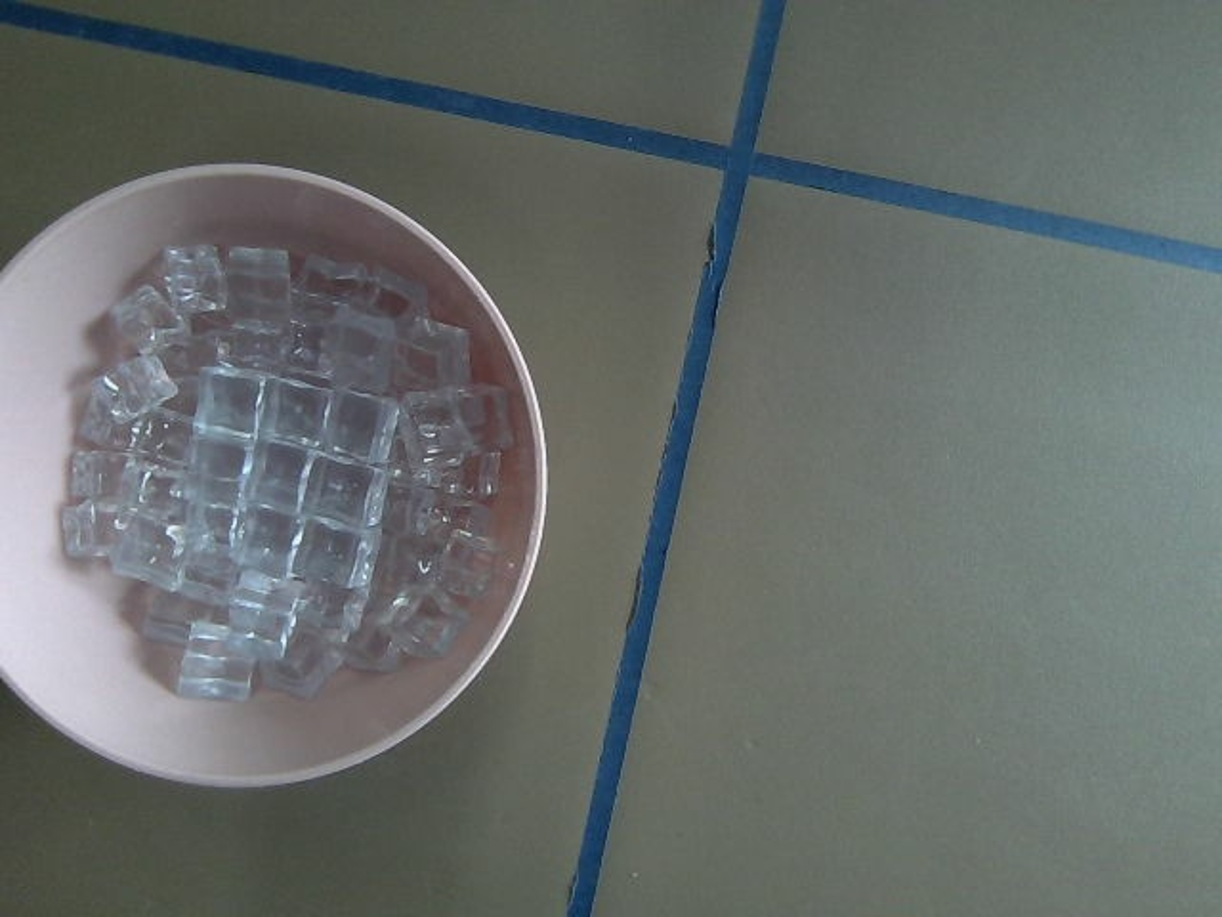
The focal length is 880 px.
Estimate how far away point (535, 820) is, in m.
0.38
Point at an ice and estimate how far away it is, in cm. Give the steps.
Pixel: (142, 316)
Edge pixels: (132, 297), (163, 345)
Span in the image = sqrt((163 - 132)^2 + (345 - 297)^2) = 57 px
True span: about 2.1 cm
Depth = focal length * true span / span in the image = 880 * 2.1 / 57 = 32.4 cm
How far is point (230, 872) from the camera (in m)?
0.38
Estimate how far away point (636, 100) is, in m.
0.38
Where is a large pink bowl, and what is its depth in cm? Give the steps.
Pixel: (73, 658)
Edge pixels: (273, 167), (273, 784)
Span in the image = 784 - 167 = 617 px
True span: about 20.0 cm
Depth = focal length * true span / span in the image = 880 * 20.0 / 617 = 28.5 cm
